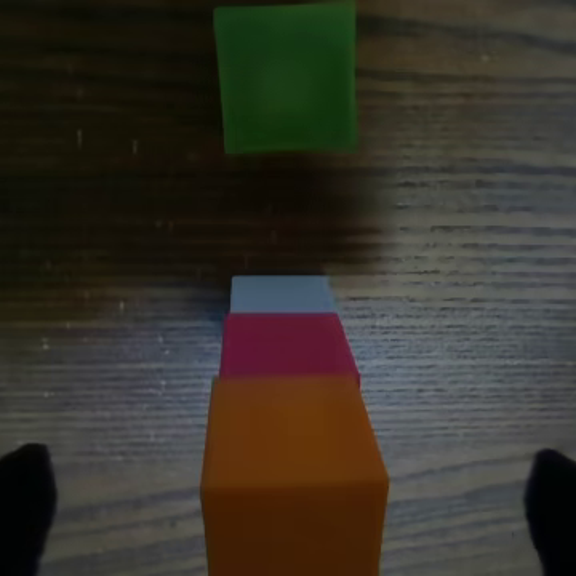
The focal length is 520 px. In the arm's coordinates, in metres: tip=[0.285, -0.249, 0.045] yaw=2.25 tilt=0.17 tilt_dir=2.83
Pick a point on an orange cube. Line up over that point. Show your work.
Orange cube: pixel (293, 429)
Spot straight below the gripper: (268, 344)
Gap right in the image ~ 0.001 m
Gap up in the image ~ 0.020 m (measured parallel to the ground, though from here the point appears below the landing spot)
Image right, in the arm's axes = (cos(yaw), sin(yaw)) = (cos(2.25), sin(2.25)) = (-0.628, 0.778)
Image up, in the arm's axes = (-sin(yaw), cos(yaw)) = (-0.778, -0.628)
Move = gap right * image right + gap up * image up = 0.001 * (-0.628, 0.778) + 0.020 * (-0.778, -0.628) = (-0.016, -0.012) m
Goal = tip + move = (0.285, -0.249) + (-0.016, -0.012) = (0.269, -0.261) m
Length of the move = sqrt((-0.016)**2 + (-0.012)**2) = 0.02000 m
Lined up already (within 0.02 m)? 0.02000 >= 0.02, so no
